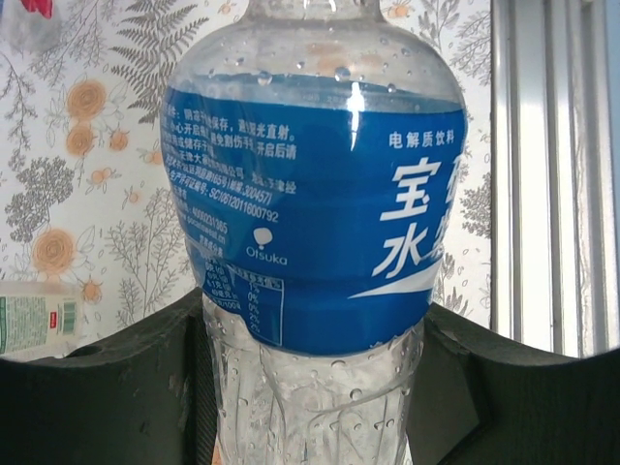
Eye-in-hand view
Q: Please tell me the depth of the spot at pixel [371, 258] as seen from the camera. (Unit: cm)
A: ~6.4 centimeters
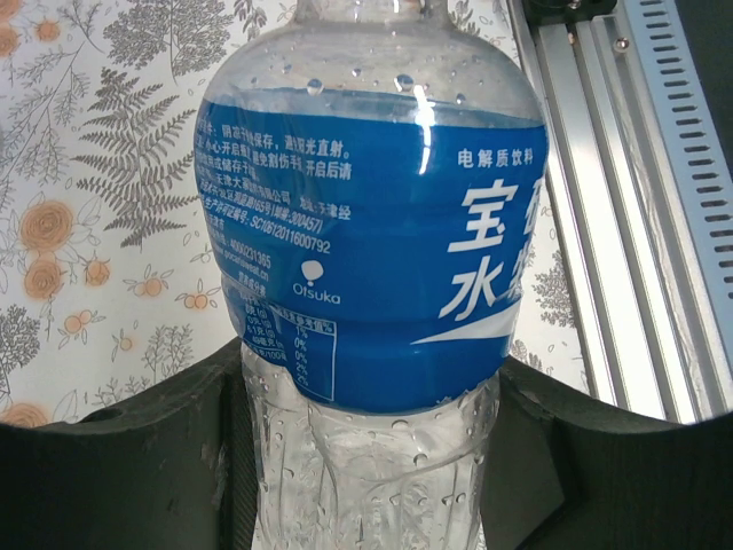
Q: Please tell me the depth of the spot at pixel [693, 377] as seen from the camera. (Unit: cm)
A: ~29.2 centimeters
